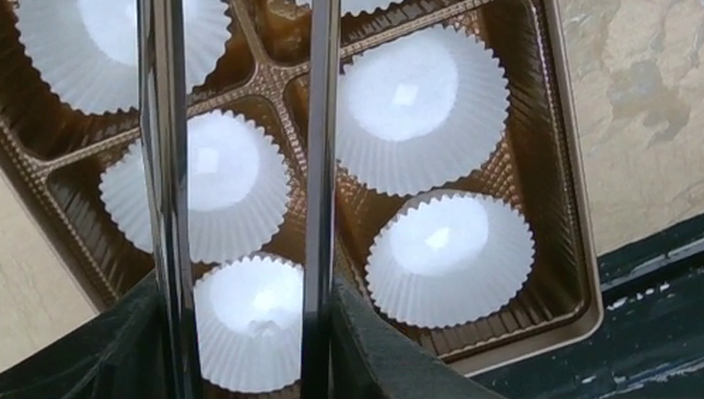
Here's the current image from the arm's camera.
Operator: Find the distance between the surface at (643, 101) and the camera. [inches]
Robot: 11.8 inches
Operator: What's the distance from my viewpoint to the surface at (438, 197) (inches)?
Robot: 10.8 inches
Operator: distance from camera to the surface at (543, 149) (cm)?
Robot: 25.7 centimetres
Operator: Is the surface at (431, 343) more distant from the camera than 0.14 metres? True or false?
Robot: True
